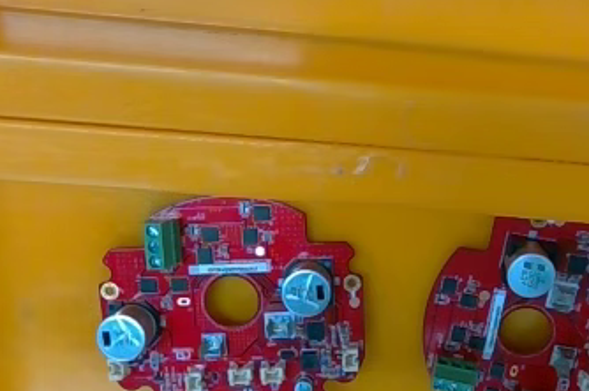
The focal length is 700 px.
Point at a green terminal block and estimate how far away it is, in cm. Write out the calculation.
Position in the image: (161, 245)
Edge pixels: (163, 221), (163, 270)
Size in the image = 270 − 221 = 49 px
True size ≈ 1.7 cm
Distance from the camera = focal length × true size ÷ size in the image = 700 × 1.7 ÷ 49 = 24.3 cm
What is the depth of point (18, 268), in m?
0.244
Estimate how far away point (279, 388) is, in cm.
25.0
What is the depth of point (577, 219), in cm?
17.7
